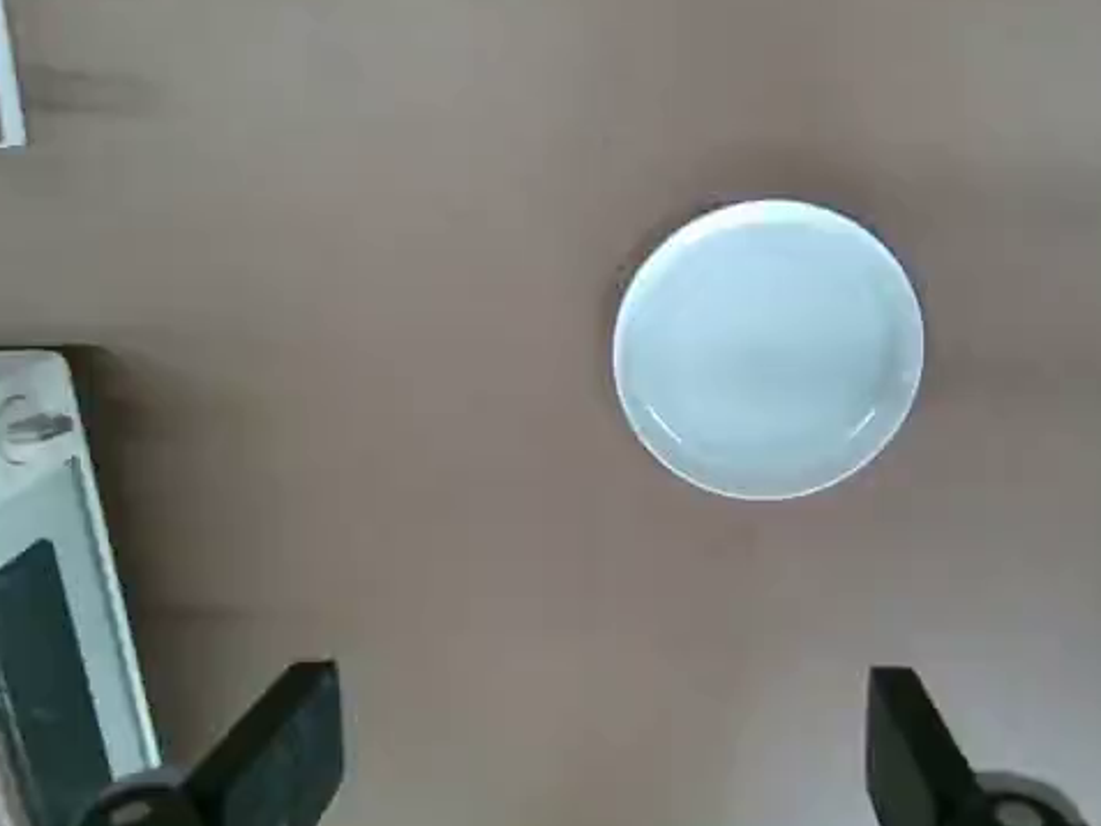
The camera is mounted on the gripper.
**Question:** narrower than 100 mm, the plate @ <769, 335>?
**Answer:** no

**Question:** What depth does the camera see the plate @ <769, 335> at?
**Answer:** 54.9 cm

